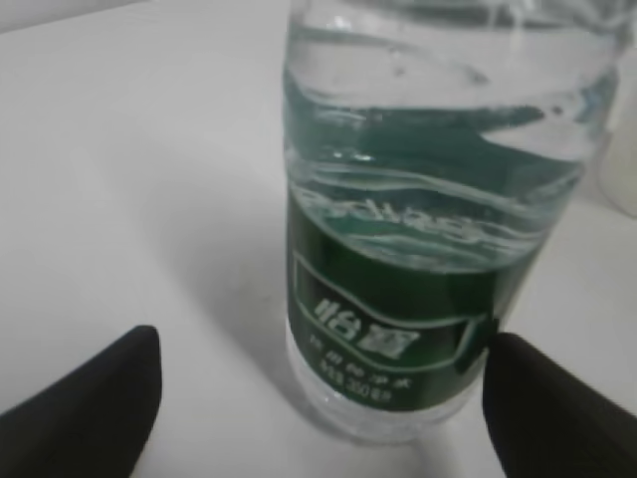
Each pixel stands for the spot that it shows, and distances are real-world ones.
How far is the spot at pixel (x=229, y=261) located from the spot at pixel (x=154, y=233)? No need to be exact.
Approx. 4 cm

How far is the spot at pixel (x=153, y=201) located from the spot at pixel (x=420, y=422)? No need to be exact.
Approx. 14 cm

How far is the spot at pixel (x=268, y=271) located from the spot at pixel (x=62, y=32)? No need to be exact.
Approx. 27 cm

Looking at this photo, is the spot at pixel (x=268, y=271) or the spot at pixel (x=62, y=32) farther from where the picture was taken?
The spot at pixel (x=62, y=32)

how about the spot at pixel (x=154, y=233), is it farther than 10 cm from the camera
Yes

